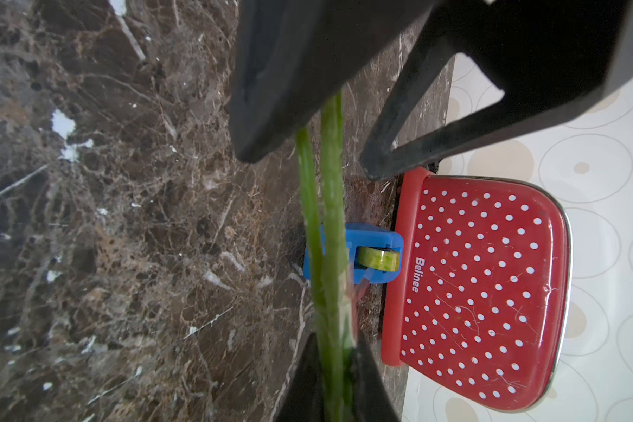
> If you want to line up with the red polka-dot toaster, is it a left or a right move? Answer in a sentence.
I'd say right.
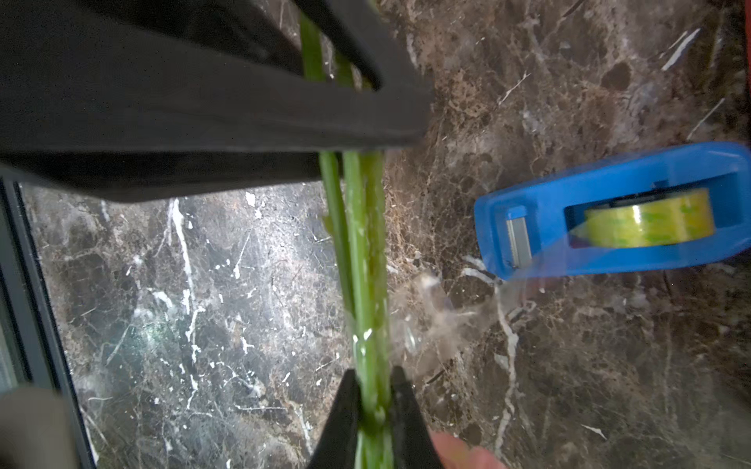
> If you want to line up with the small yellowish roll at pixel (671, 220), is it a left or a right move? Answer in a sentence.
I'd say right.
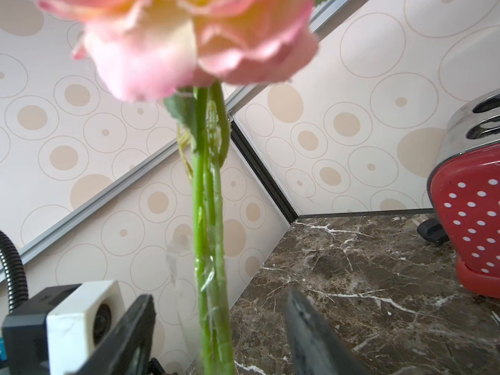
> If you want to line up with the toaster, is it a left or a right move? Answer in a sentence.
I'd say right.
